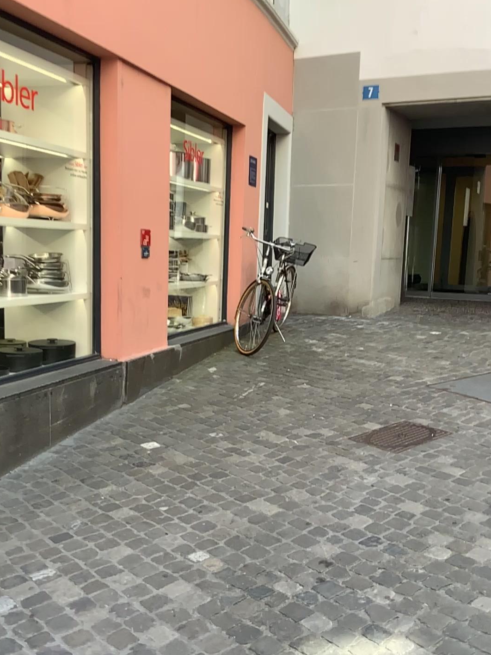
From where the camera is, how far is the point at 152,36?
4.99 meters

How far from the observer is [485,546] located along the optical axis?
110 inches

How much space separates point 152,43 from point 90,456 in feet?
9.12

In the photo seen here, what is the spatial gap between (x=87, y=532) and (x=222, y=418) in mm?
1696

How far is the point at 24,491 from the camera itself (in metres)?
3.48

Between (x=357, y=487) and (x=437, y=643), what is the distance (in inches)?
50.1

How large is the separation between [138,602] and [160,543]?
451 millimetres

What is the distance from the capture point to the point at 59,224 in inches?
189

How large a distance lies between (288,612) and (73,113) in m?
3.53

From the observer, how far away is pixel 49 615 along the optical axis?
2411mm

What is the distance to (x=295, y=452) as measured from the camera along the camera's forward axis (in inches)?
156

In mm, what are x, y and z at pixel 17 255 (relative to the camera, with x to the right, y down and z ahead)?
(-1400, -443, 4587)

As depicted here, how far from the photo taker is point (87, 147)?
15.5 feet

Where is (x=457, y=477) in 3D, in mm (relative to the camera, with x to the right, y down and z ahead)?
(1025, 722, 3527)

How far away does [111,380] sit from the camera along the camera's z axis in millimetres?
4760

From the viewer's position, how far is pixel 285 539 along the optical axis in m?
2.94

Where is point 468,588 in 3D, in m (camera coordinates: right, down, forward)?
(0.77, 0.90, 2.50)
